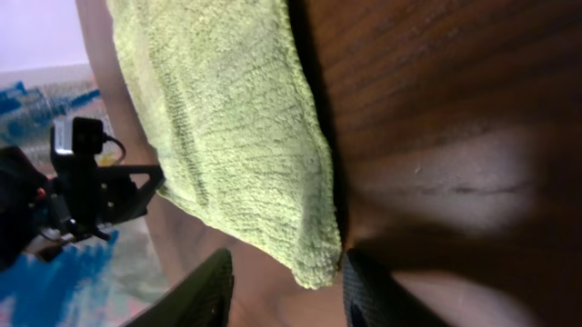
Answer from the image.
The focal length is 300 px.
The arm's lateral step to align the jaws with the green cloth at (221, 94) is 0.028 m left.
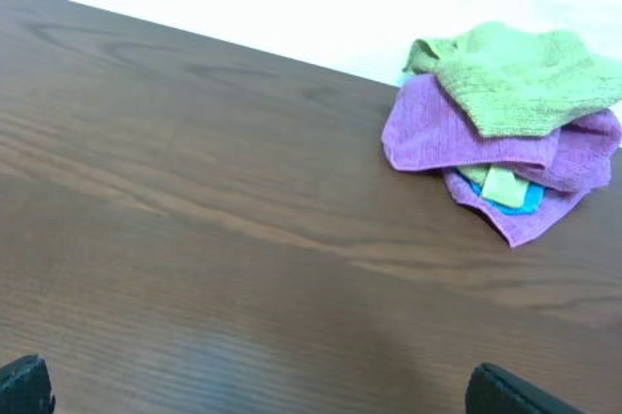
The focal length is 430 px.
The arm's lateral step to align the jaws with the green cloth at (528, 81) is 0.236 m right.
